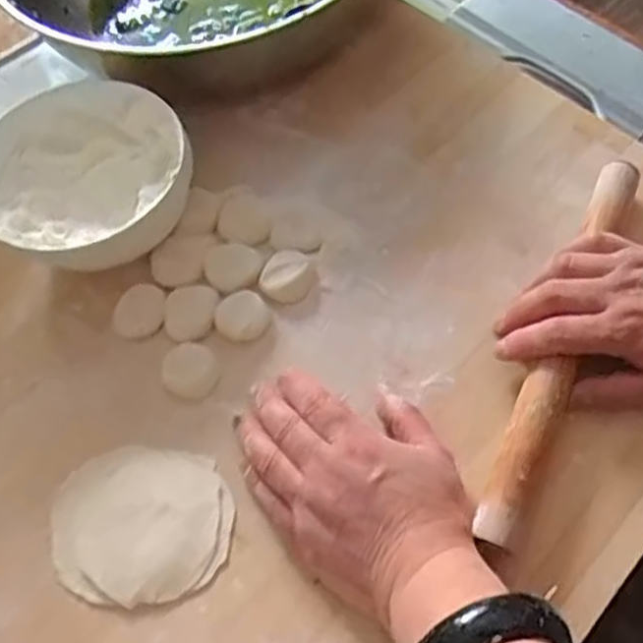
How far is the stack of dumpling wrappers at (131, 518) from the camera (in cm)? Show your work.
Edge pixels: (50, 527), (234, 527)
Physical size: about 9.9 cm
Apparent size = 234 - 50 = 184 px
Focal length: about 700 px
Depth = focal length * physical size / apparent size = 700 * 9.9 / 184 = 37.7 cm
